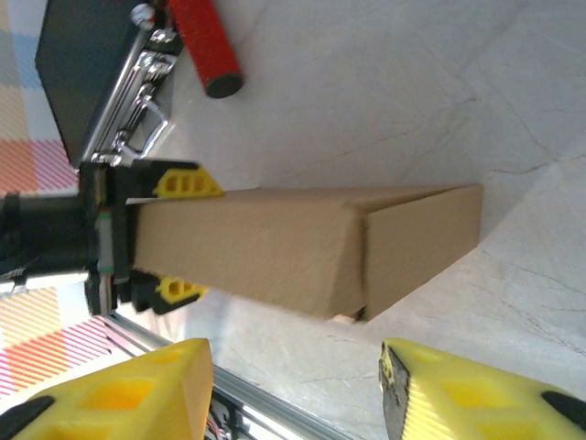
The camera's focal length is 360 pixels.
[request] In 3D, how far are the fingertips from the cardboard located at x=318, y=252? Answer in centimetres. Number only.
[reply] 4
